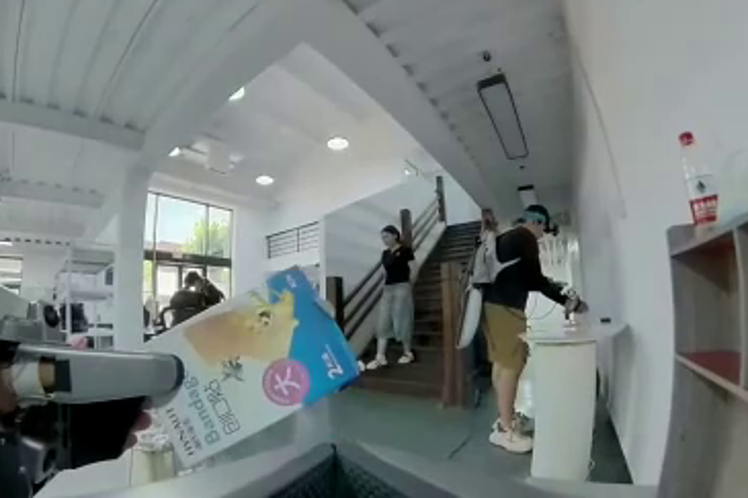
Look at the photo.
box pixel - x=257, y=374
